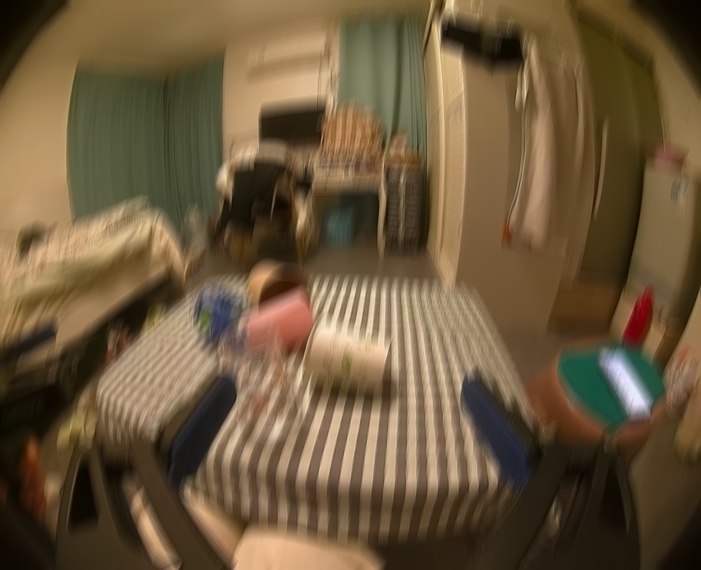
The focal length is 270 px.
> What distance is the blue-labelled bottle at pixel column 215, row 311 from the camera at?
33.7 cm.
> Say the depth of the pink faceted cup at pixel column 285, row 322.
33.4 cm.
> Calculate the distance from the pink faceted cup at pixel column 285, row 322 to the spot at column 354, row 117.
251.2 cm.
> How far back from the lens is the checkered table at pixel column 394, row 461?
20.3 cm.
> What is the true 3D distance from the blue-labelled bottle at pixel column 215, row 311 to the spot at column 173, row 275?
155.8 cm.
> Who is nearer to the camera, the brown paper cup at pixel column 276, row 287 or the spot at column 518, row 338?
The brown paper cup at pixel column 276, row 287.
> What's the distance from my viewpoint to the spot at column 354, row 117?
217.0 cm.
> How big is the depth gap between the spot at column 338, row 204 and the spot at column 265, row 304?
223.5 cm.
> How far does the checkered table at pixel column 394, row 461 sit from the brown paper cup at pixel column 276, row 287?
28.7 cm.
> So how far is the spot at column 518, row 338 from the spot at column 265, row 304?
124.7 cm.
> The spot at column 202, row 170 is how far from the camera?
277.5 cm.
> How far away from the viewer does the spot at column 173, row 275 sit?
152.4 cm.
